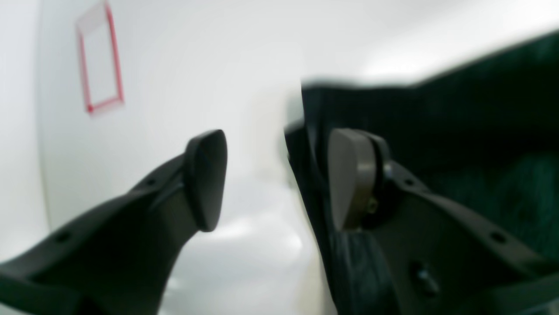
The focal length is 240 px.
From where this photo was taken, how far away is pixel (426,156)? Round it. Tell me briefly. Answer: The z-distance from the camera to pixel (426,156) is 19 cm.
Looking at this photo, what's the depth of pixel (427,93)? Round it. Tell me briefly. Answer: Relative to the camera, pixel (427,93) sits at a depth of 19 cm.
how about pixel (43,15), is it farther than 110 cm from the camera
(Y/N) Answer: N.
How far off is pixel (530,25) from whoever took this picture? Round it. Tell me briefly. Answer: Pixel (530,25) lies at roughly 16 cm from the camera.
Depth reading at pixel (125,62)? Round it. Tell me briefly. Answer: Pixel (125,62) sits 35 cm from the camera.
distance from camera to pixel (309,218)? Round it. Tell me briefly. Answer: Measured from the camera, pixel (309,218) is 23 cm away.
